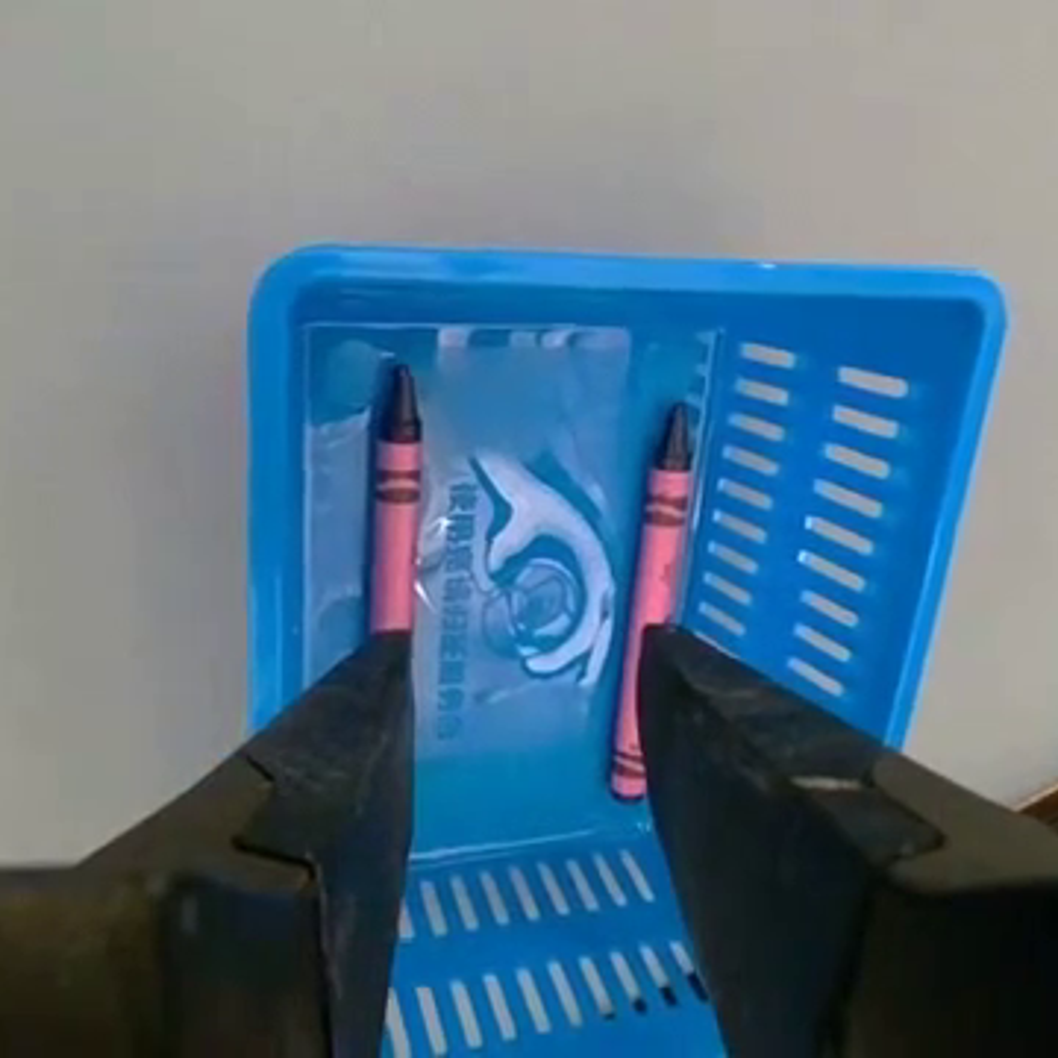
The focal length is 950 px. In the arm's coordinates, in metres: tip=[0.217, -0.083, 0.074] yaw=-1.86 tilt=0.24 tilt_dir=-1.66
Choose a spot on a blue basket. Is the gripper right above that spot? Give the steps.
Blue basket: pixel (936, 474)
Where the gripper would land: (397, 502)
Gap right in the picture: about 0.080 m
Gap up in the picture: about 0.012 m
Picture right, in the arm's axes = (cos(yaw), sin(yaw)) = (cos(-1.86), sin(-1.86)) = (-0.285, -0.958)
Picture up, in the arm's axes = (-sin(yaw), cos(yaw)) = (0.958, -0.285)
Move = gap right * picture right + gap up * picture up = 0.080 * (-0.285, -0.958) + 0.012 * (0.958, -0.285) = (-0.011, -0.080) m
Target = tip + move = (0.217, -0.083) + (-0.011, -0.080) = (0.206, -0.163) m
Distance to move = sqrt((-0.011)^2 + (-0.080)^2) = 0.081 m
Lined up (within 0.02 m)? 0.081 >= 0.02, so no
